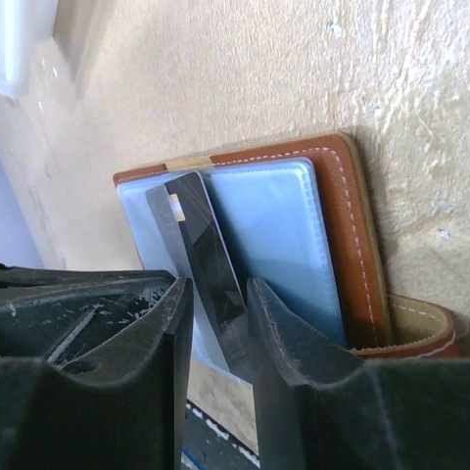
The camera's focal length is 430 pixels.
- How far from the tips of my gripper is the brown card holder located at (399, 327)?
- Around 64 mm to the brown card holder located at (399, 327).
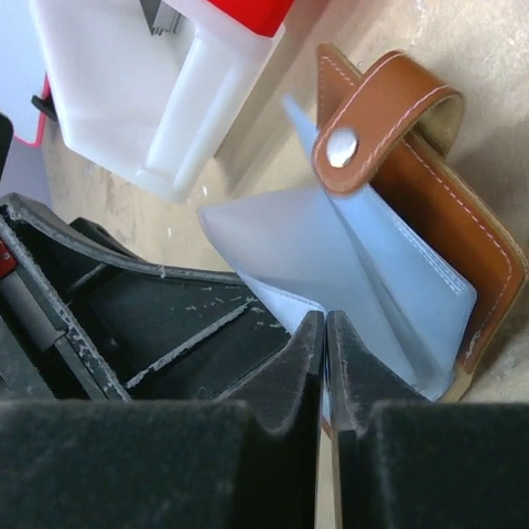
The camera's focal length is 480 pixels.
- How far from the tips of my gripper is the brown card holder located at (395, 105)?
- Around 68 mm to the brown card holder located at (395, 105).
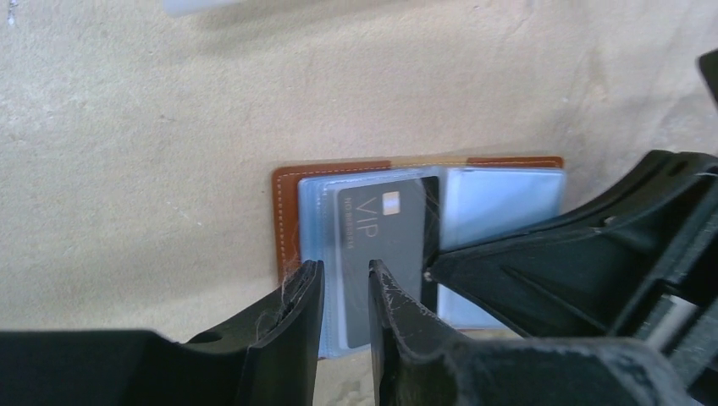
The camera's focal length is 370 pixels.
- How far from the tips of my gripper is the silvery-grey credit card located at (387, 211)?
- Around 40 mm to the silvery-grey credit card located at (387, 211).
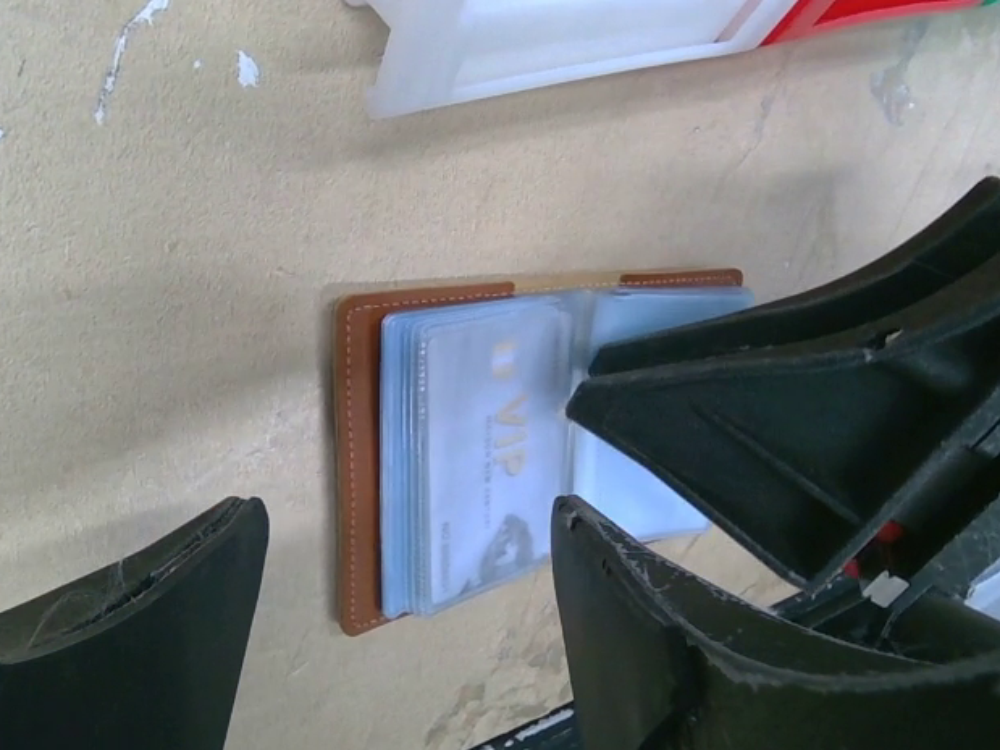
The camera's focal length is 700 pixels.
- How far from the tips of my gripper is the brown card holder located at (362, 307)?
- Around 62 mm to the brown card holder located at (362, 307).
